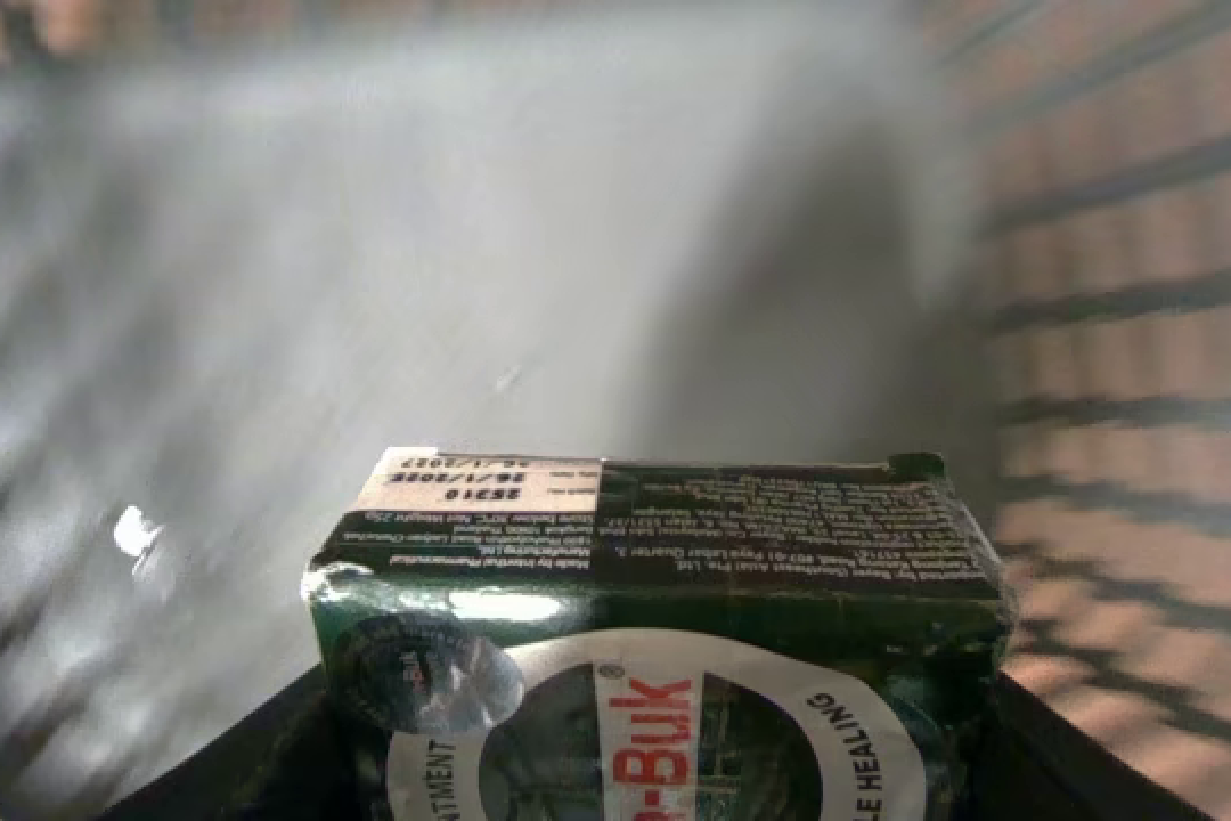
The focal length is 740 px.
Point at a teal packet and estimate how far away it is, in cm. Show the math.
Position in the image: (639, 639)
Endpoints: (318, 635), (1008, 635)
Span in pixels = 1008 - 318 = 690 px
Actual span ≈ 6.2 cm
Distance from the camera = focal length * actual span / span in pixels = 740 * 6.2 / 690 = 6.6 cm
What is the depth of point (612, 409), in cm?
25.6
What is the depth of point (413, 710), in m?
0.069
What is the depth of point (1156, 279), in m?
0.212
